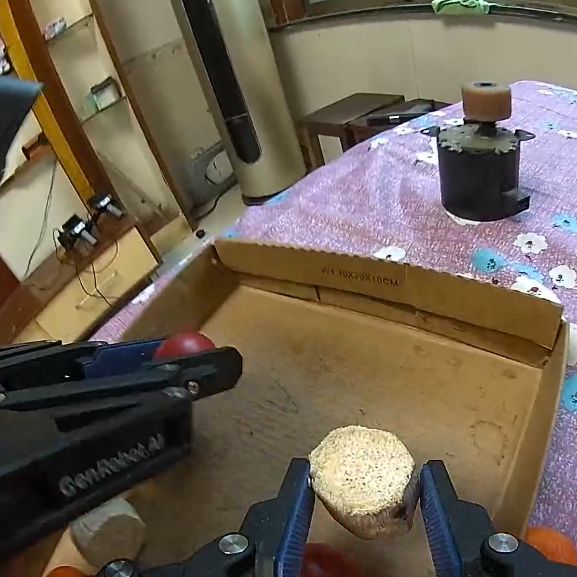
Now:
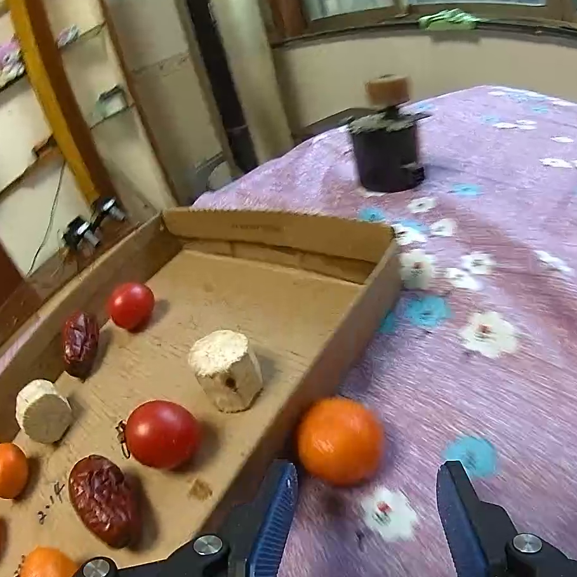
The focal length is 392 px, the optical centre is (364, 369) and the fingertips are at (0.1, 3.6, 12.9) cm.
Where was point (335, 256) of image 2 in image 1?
[477, 326]
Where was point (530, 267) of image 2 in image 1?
out of view
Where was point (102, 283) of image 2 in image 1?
[147, 334]
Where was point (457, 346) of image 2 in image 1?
out of view
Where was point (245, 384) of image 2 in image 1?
[412, 509]
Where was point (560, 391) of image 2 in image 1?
out of view
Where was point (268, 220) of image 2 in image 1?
[381, 271]
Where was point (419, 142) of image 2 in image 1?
[517, 164]
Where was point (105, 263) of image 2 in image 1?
[148, 309]
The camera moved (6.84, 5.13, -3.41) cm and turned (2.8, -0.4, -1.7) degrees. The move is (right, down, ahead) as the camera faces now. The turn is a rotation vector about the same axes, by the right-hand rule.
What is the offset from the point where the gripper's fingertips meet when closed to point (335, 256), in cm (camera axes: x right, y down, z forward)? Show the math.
Match in image 1: (477, 326)
Lens distortion: small
With the camera's turn undone = (477, 326) rotated by (-2.8, 0.4, 1.7) degrees = (480, 349)
Shift in x = 480 - 335 = 145 px
Pixels from centre = 480 - 364 = 116 px
Depth = (focal length × move right - pixels from centre × move ahead) / shift = (392 × 6.84 - 116 × (-3.41)) / 145 = (2681.28 - (-395.56)) / 145 = 3076.84 / 145 = 21.2 cm
Right of the camera ≈ -1.6 cm
Down from the camera ≈ -6.3 cm
From the fingertips = (right, down, depth) - fingertips = (-1.6, -6.3, 21.2) - (0.1, 3.6, 12.9) = (-1.7, -9.9, 8.3) cm
If I closed now, would that point be between the fingertips? no
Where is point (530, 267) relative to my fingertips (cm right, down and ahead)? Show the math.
Match in image 1: out of view, so can't triangulate
Depth by eye ≈ 19.1 cm
Right of the camera ≈ 8.9 cm
Down from the camera ≈ -5.4 cm
From the fingertips = (right, down, depth) - fingertips = (8.9, -5.4, 19.1) - (0.1, 3.6, 12.9) = (8.8, -9.0, 6.2) cm
If I closed now, would that point be between the fingertips? no
